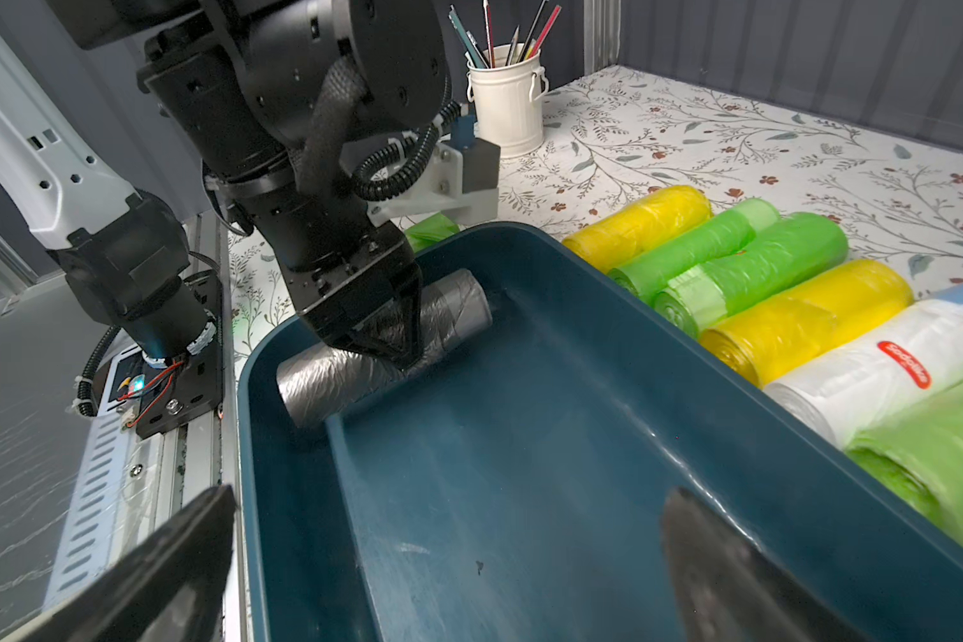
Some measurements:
If I'm looking through this camera, how far away is the grey roll at [327, 377], in centimetres? Just the number.
27.4
Do I correct left or right to get aligned with the grey roll at [327, 377]?
left
how far the green roll at [719, 236] from gripper fingers
Use centimetres. Just the number.
34.0
Moving forward 8.2 cm along where it's aimed, does the hand stay short of the white roll at [935, 345]? Answer yes or no.
yes
Is the white roll at [935, 345] located at the right of the gripper, in this picture? Answer yes or no.
yes
